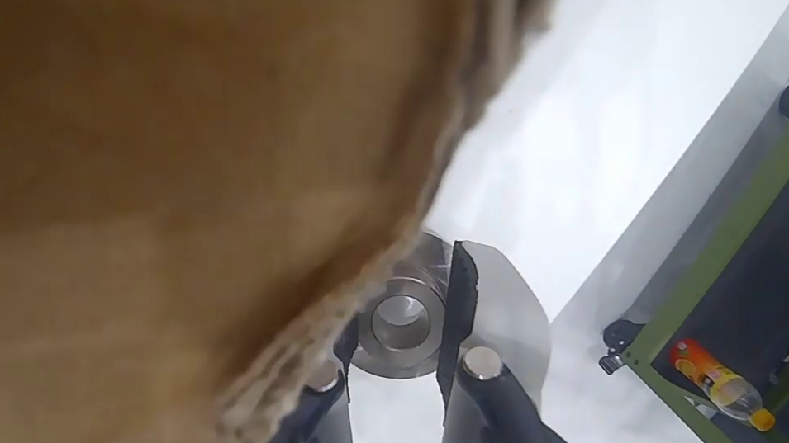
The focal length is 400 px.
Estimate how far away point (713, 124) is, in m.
0.734
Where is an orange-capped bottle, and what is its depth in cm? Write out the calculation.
Location: (734, 397)
Opposite edges: (672, 346), (771, 426)
Size in the image = sqrt((771 - 672)**2 + (426 - 346)**2) = 127 px
True size ~ 19.9 cm
Distance = focal length * true size / size in the image = 400 * 19.9 / 127 = 62.7 cm
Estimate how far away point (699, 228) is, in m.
0.801
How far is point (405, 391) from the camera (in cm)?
18.3
